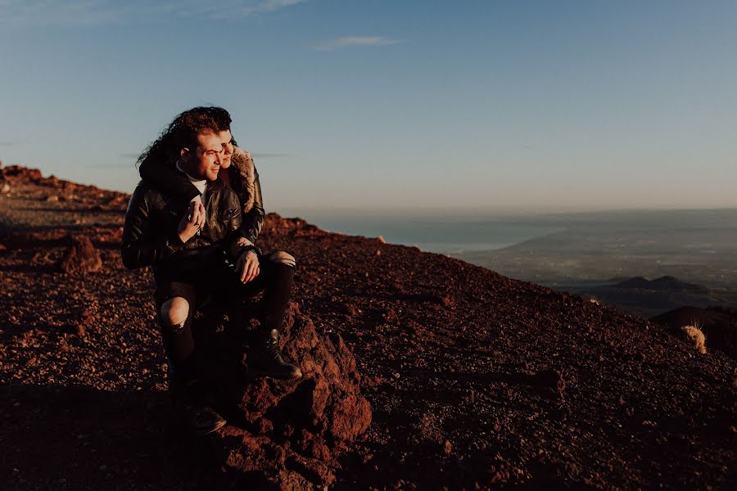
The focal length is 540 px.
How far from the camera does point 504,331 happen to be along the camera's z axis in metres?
6.78

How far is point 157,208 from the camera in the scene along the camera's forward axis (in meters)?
3.88

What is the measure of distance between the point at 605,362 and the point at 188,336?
460 cm

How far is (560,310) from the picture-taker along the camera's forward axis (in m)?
7.88

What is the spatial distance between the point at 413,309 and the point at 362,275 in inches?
74.5

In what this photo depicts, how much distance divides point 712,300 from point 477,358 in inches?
1716

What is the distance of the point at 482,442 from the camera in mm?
4250

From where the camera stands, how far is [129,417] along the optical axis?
4.65 metres

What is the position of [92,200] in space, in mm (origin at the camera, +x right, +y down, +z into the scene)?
(-10339, -1705, 20094)

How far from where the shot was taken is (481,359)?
19.0 feet

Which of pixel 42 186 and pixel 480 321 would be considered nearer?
pixel 480 321

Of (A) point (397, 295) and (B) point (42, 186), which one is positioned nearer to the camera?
(A) point (397, 295)

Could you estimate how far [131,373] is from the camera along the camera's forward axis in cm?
551

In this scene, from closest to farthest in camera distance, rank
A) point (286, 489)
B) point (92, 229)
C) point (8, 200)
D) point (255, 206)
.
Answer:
point (286, 489) < point (255, 206) < point (92, 229) < point (8, 200)

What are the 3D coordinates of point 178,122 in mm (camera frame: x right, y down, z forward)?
(-1392, -901, 3916)

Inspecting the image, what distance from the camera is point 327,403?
158 inches

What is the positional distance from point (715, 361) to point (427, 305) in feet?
12.0

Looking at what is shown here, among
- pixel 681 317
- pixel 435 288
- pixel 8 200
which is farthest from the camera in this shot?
pixel 8 200

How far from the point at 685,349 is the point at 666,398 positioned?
205cm

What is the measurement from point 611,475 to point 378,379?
2104 millimetres

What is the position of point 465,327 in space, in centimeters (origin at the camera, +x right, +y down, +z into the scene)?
(123, 104, 679)

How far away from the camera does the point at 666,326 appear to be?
8555 mm

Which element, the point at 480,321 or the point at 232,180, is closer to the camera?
the point at 232,180
